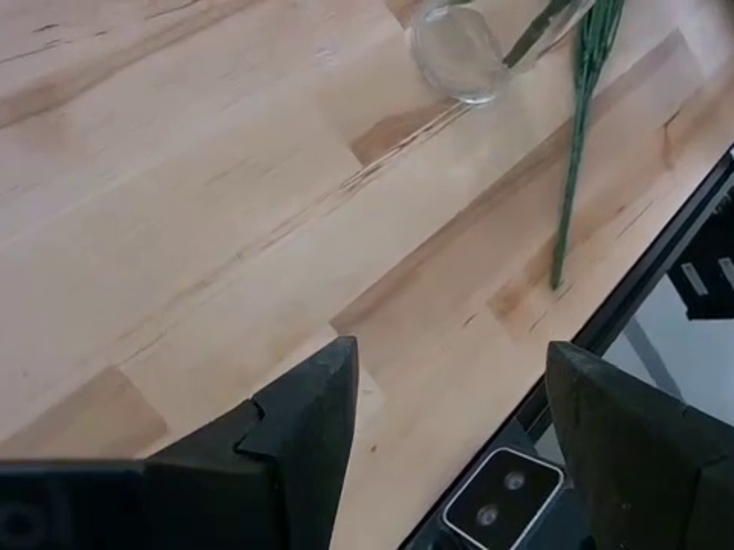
wrist view, how much up or down to line the jaws with the vase at pixel (480, 38)? Answer: Up 8.6 centimetres.
Distance the end effector must still advance to come level with the vase at pixel (480, 38)? Answer: 19.6 centimetres.
Would the gripper have to move left or right to meet the vase at pixel (480, 38)? Answer: Right.
